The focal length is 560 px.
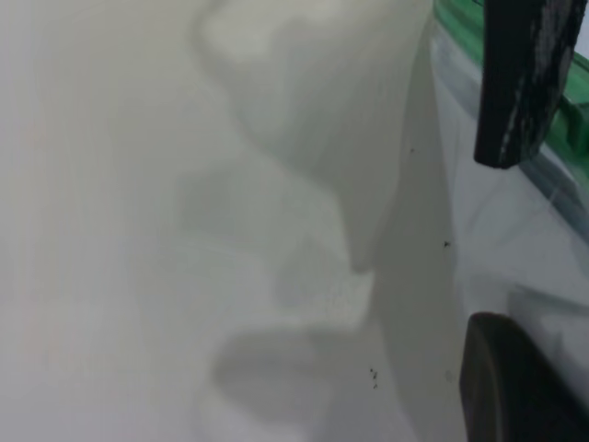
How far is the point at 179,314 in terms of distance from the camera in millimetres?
232

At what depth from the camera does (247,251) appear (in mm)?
236

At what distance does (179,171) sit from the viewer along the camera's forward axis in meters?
0.245

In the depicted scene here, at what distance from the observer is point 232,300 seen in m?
0.232

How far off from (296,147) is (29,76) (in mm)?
124

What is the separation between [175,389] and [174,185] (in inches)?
3.35

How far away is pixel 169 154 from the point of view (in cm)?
24.7

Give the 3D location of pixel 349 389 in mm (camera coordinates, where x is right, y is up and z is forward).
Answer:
(19, -63, 218)

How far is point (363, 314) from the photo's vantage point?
0.226 m

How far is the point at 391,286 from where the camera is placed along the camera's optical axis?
0.748 ft

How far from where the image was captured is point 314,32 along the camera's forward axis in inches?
10.05

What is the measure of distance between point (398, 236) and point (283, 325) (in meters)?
0.060

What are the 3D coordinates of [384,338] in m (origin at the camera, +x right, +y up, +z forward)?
(0.033, -0.044, 0.223)

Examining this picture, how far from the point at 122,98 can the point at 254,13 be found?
7.1 cm

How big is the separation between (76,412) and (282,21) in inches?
7.35

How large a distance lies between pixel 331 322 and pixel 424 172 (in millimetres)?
75

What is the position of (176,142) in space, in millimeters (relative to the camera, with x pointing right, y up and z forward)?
(-55, 38, 248)

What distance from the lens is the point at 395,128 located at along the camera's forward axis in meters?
0.246
